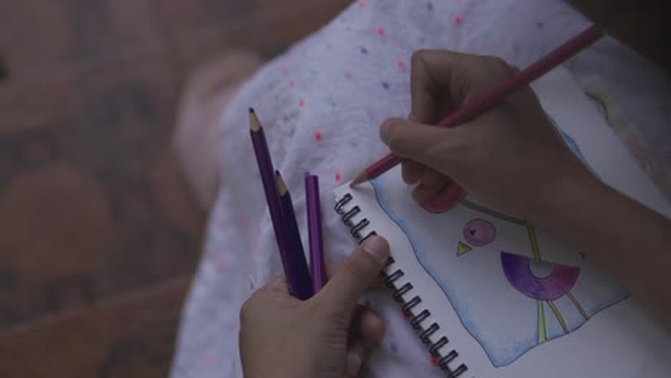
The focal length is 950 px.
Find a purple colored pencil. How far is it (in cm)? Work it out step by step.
Position in the image: (277, 211)
Edge pixels: (250, 108), (300, 298)
Size in the image = sqrt((300 - 250)**2 + (298 - 108)**2) = 196 px
True size ~ 11.3 cm
Distance = focal length * true size / size in the image = 950 * 11.3 / 196 = 54.8 cm
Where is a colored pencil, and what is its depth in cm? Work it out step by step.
Position in the image: (496, 95)
Edge pixels: (350, 183), (600, 29)
Size in the image = sqrt((600 - 350)**2 + (183 - 29)**2) = 294 px
True size ~ 16.1 cm
Distance = focal length * true size / size in the image = 950 * 16.1 / 294 = 52.0 cm
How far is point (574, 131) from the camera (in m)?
0.58
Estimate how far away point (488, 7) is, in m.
0.62
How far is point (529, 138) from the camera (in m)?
0.51
